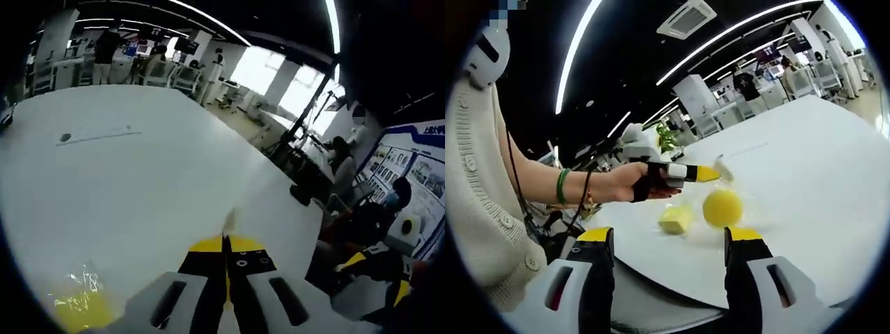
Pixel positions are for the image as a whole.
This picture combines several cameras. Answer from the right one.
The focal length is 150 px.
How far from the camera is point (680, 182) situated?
26.1 cm

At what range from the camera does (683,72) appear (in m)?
4.836

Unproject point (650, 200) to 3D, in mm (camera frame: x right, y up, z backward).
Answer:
(-89, -178, -720)

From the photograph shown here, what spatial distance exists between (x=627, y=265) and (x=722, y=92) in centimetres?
634.1

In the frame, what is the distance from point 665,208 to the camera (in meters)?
0.550

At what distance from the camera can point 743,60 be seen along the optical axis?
4.396m

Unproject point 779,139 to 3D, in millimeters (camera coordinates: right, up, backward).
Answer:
(437, 100, -455)

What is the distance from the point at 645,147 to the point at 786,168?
368mm

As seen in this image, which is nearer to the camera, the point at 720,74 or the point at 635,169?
the point at 635,169

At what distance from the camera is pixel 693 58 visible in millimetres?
4121

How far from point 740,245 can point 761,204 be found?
0.265 m

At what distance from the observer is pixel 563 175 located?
0.756 feet

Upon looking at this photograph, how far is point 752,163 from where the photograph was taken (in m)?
0.450

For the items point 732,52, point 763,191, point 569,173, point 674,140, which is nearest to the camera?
point 569,173

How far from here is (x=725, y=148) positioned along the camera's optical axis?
2.482 feet

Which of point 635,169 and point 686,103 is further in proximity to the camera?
point 686,103

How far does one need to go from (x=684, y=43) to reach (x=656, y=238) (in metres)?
4.042
